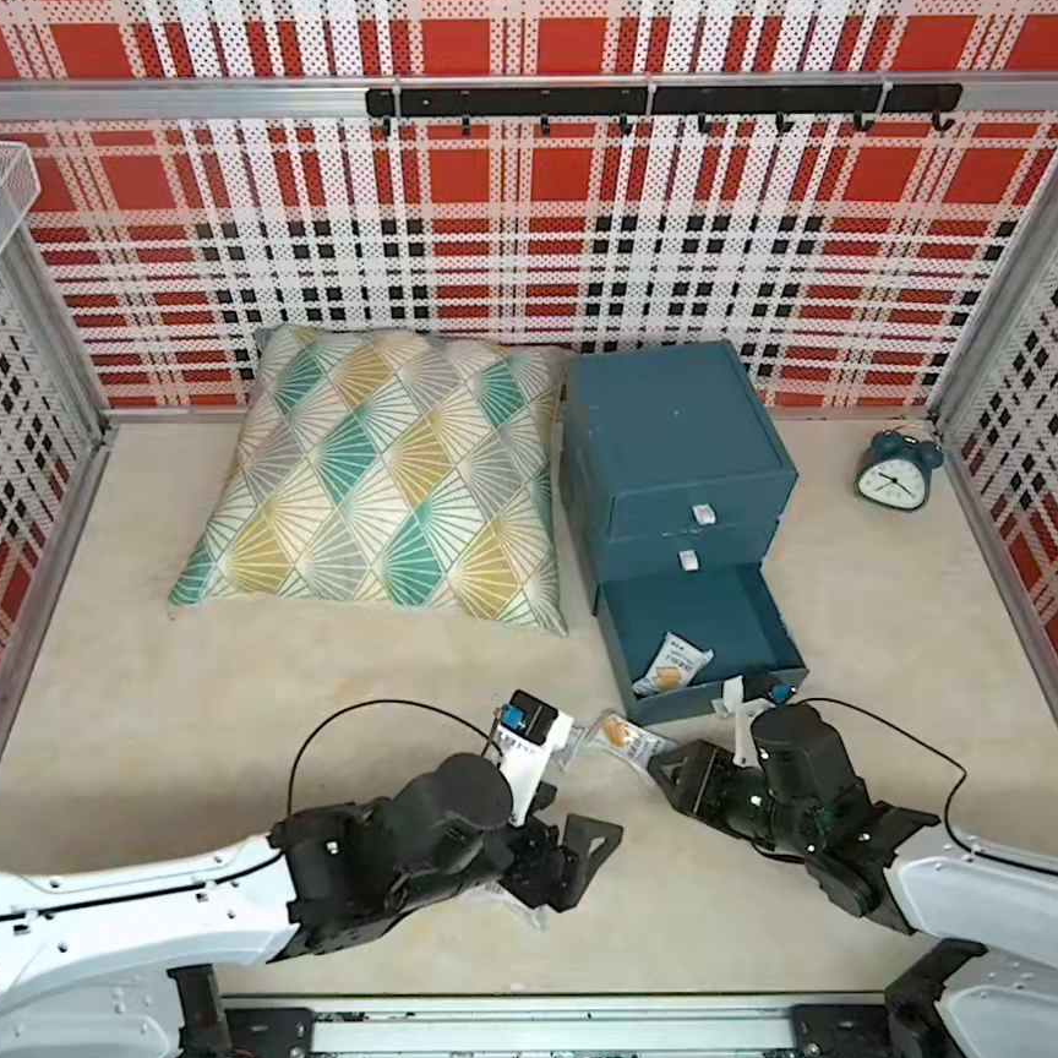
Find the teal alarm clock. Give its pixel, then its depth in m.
(896, 469), 1.098 m
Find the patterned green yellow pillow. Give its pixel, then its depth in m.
(380, 469), 0.962 m
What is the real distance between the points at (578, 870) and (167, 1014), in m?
0.306
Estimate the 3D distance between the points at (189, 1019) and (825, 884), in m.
0.475
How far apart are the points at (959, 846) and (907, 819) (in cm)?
6.0
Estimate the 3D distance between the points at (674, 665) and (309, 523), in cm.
42.1
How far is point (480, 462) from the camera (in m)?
0.989
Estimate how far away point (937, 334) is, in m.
1.195
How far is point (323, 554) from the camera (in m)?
0.939
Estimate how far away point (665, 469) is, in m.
0.881
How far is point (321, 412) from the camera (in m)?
1.018
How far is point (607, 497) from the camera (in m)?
0.863
